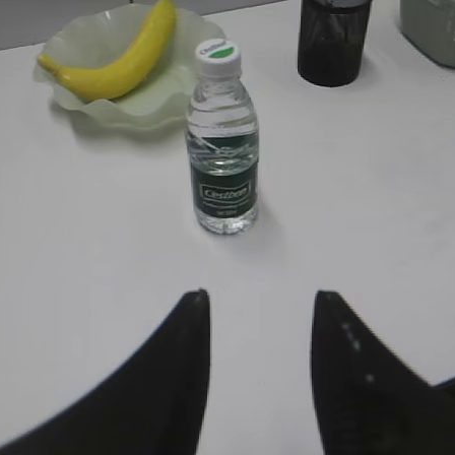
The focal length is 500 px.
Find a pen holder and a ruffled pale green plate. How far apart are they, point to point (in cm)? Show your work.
Pen holder: pixel (333, 30), depth ~ 55.1 cm
Ruffled pale green plate: pixel (91, 41), depth ~ 60.1 cm
Difference across the image ~ 28.1 cm
Depth difference = 60.1 - 55.1 = 5.0 cm
Straight-line distance = sqrt(difference across the image**2 + depth difference**2) = sqrt(28.1**2 + 5.0**2) = 28.5 cm
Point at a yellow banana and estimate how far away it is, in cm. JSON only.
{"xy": [114, 79], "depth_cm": 55.6}
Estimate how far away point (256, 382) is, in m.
0.356
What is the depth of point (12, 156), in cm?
51.2
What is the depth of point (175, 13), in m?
0.608
